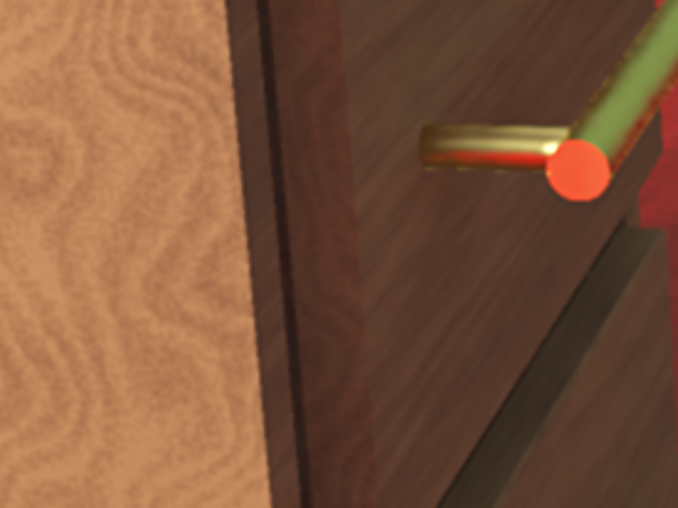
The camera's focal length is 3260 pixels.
Prompt: Let me know the depth of point [610, 279]. [m] Just the number.
Response: 0.738

Prompt: Let me know the depth of point [634, 287]. [m] Just the number.
Response: 0.737

Prompt: Let me know the depth of point [1, 186]. [m] Just the number.
Response: 0.533

